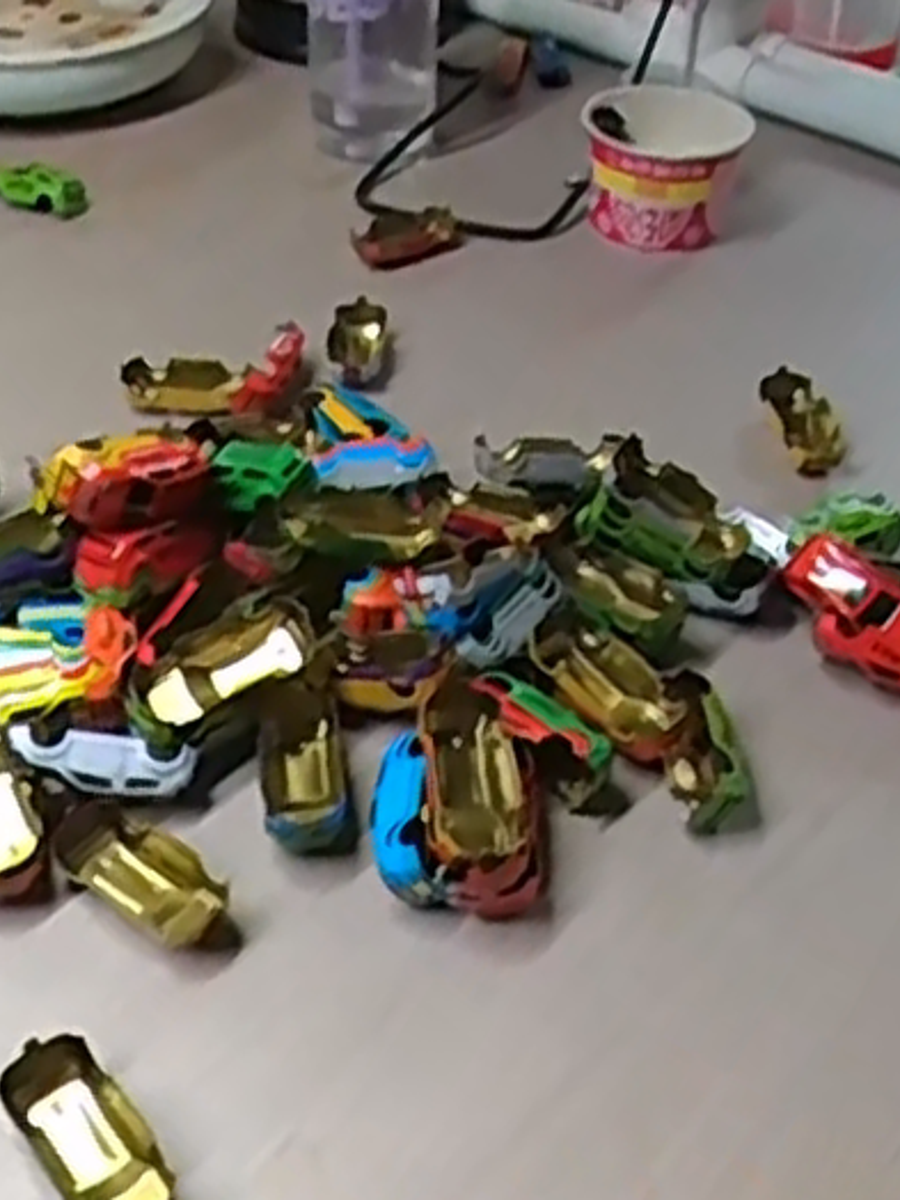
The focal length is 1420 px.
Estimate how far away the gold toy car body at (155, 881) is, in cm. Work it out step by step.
Edges: (54, 811), (238, 940)
True size: about 7.5 cm
Size in the image = sqrt((238 - 54)^2 + (940 - 811)^2) = 225 px
Depth = focal length * true size / size in the image = 1420 * 7.5 / 225 = 47.3 cm
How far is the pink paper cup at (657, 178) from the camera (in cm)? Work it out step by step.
Edges: (582, 127), (755, 127)
True size: about 9.9 cm
Size in the image = 755 - 582 = 173 px
Depth = focal length * true size / size in the image = 1420 * 9.9 / 173 = 81.3 cm
